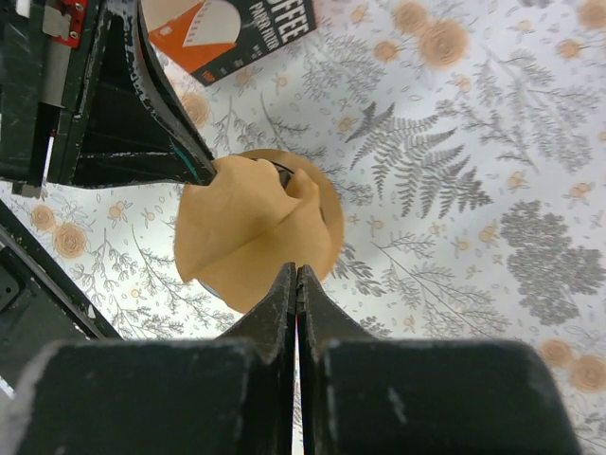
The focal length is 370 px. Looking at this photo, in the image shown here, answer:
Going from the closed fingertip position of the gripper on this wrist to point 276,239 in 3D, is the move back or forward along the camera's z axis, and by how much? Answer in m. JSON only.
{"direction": "forward", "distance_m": 0.065}

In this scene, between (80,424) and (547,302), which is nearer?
(80,424)

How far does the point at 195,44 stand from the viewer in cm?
30.6

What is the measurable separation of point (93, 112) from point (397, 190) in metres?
0.288

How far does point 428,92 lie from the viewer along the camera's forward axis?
14.51 inches

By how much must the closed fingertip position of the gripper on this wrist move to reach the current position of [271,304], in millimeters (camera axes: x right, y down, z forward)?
(-6, 3, -48)

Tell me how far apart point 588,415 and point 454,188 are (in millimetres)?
274

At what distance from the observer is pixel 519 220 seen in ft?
1.216

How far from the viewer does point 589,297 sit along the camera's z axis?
370 mm

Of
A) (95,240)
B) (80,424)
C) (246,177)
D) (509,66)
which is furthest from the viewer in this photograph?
(95,240)

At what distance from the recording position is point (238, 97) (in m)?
0.387

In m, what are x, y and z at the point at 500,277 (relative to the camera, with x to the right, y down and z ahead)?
(0.204, 0.049, 0.377)

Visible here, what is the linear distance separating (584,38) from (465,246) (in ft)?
0.741

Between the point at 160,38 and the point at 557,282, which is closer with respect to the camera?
the point at 160,38

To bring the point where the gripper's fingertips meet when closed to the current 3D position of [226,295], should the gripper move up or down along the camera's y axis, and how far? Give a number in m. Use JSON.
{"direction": "down", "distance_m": 0.023}

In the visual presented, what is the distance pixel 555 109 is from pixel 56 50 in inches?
16.11

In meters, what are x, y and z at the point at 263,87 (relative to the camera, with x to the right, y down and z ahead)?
(-0.039, -0.146, 0.384)

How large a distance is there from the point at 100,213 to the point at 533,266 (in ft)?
1.526

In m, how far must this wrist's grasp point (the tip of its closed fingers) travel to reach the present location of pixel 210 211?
0.094

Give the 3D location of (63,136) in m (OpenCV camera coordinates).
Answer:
(-0.101, -0.039, 0.156)

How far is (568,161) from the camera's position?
14.23 inches

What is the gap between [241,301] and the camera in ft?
0.752

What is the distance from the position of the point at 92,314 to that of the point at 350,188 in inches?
12.91

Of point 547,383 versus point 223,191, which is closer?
point 547,383

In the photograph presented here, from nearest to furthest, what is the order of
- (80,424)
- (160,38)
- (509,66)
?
(80,424), (160,38), (509,66)

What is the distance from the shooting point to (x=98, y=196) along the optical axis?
0.411 metres

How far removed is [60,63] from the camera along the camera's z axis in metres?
0.130
